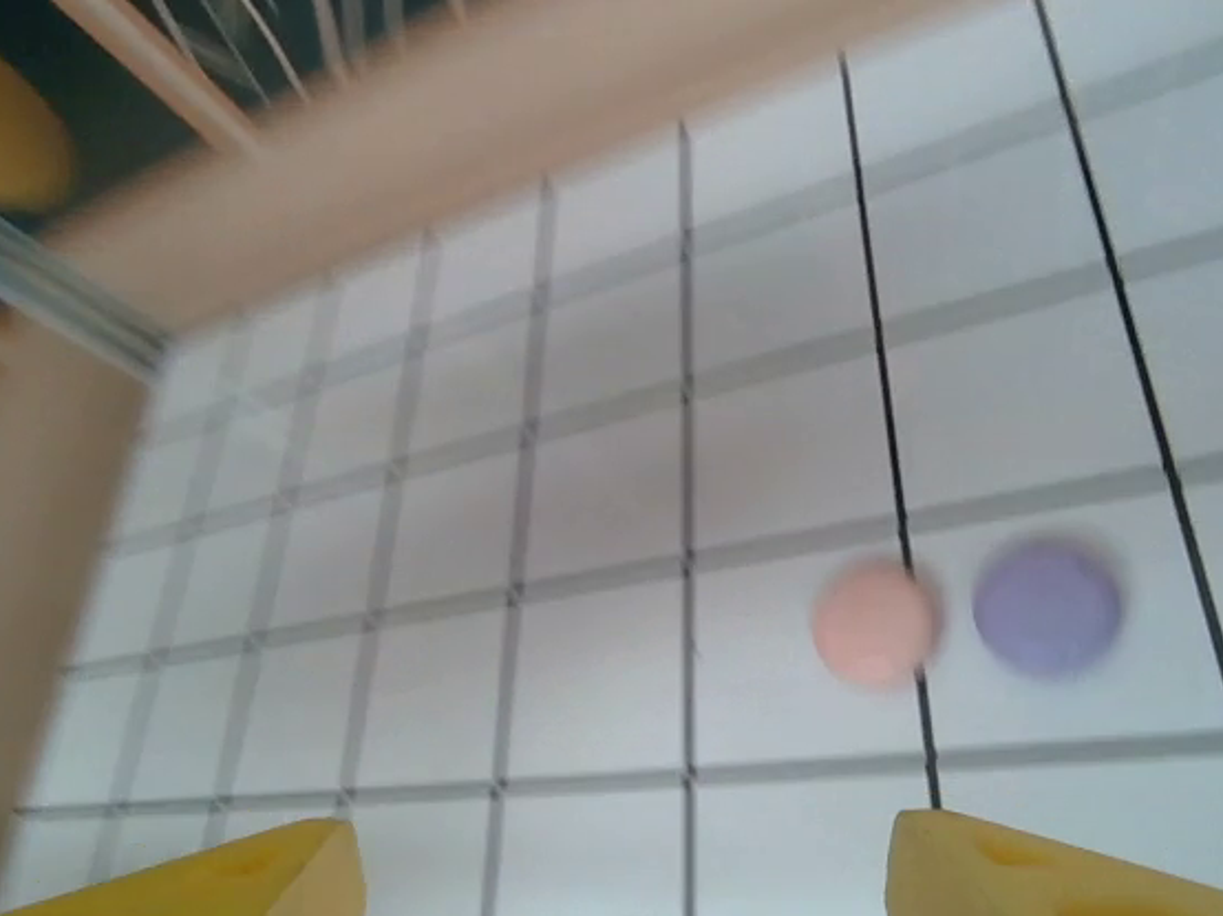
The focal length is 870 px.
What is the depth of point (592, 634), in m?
0.427
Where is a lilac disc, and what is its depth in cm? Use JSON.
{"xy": [1049, 597], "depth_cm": 31.3}
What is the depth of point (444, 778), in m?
0.436
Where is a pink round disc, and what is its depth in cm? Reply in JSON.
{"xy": [873, 623], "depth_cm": 34.1}
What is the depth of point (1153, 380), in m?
0.343
